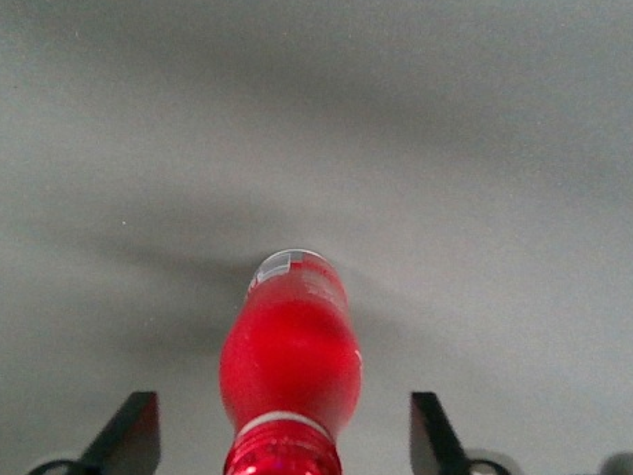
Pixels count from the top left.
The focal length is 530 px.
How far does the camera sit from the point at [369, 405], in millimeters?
Around 301 mm.
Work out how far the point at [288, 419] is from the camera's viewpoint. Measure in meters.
Around 0.125 m.
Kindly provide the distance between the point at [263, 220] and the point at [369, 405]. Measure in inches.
Around 4.7 in.
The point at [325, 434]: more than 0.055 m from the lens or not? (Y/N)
Y.
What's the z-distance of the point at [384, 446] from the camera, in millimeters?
Around 305 mm.
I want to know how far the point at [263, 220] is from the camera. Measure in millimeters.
Around 283 mm.
